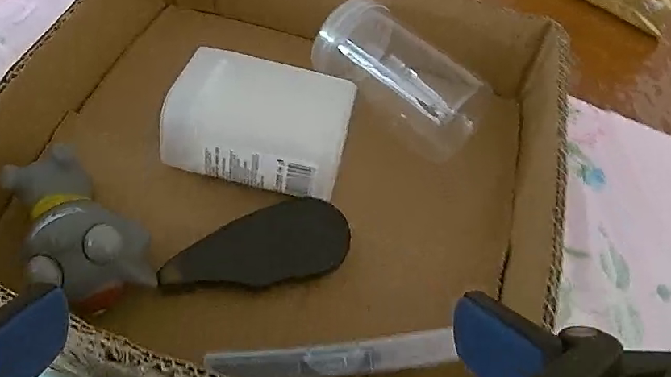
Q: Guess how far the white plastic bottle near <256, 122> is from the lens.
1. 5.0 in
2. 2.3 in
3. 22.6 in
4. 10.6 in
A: 4
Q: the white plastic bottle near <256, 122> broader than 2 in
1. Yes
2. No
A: 1
